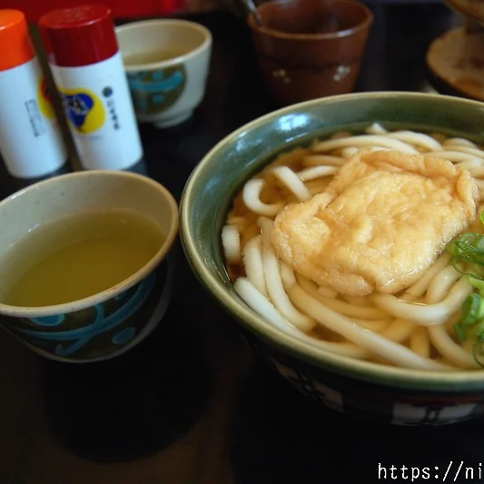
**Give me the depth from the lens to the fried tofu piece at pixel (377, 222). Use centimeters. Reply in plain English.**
Seen from the camera, the fried tofu piece at pixel (377, 222) lies at a depth of 27.5 cm.

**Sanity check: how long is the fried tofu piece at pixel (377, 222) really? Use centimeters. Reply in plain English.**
The overall length of the fried tofu piece at pixel (377, 222) works out to 8.2 cm.

